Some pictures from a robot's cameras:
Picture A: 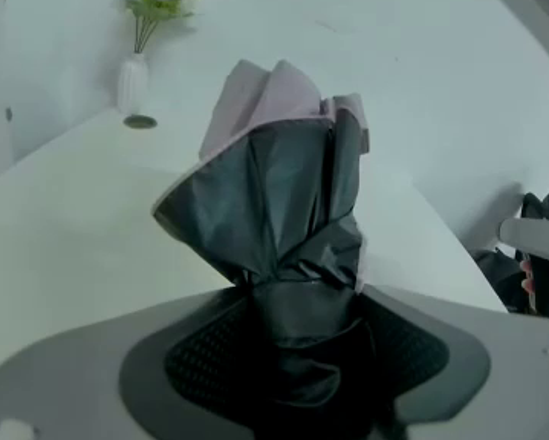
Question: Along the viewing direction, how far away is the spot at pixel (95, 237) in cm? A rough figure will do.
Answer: approx. 22 centimeters

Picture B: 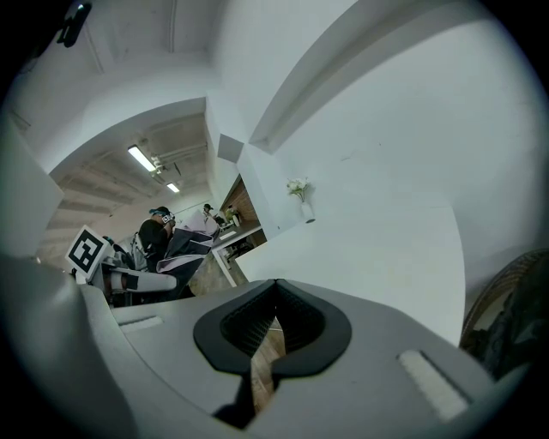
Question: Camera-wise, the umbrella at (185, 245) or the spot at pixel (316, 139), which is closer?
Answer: the umbrella at (185, 245)

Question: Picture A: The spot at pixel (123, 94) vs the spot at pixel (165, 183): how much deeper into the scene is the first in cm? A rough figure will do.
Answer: approx. 7 centimeters

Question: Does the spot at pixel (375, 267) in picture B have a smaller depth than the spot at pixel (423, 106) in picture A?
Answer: yes

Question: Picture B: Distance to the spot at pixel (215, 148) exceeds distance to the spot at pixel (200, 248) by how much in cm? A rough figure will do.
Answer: approx. 93 centimeters

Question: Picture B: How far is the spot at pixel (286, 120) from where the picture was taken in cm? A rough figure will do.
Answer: approx. 73 centimeters

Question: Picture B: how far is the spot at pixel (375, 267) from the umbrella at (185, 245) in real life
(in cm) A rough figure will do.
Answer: approx. 42 centimeters

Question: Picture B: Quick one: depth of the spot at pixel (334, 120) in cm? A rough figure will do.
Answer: approx. 49 centimeters

